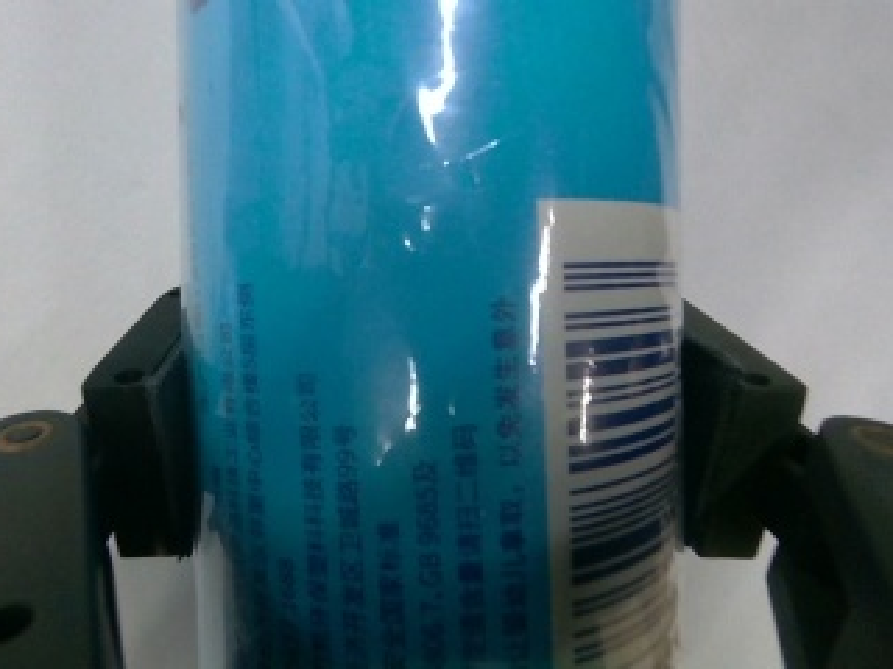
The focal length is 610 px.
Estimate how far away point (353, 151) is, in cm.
6.4
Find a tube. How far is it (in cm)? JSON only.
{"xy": [400, 321], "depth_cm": 6.4}
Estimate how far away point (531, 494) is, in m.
0.07
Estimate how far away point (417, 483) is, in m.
0.06
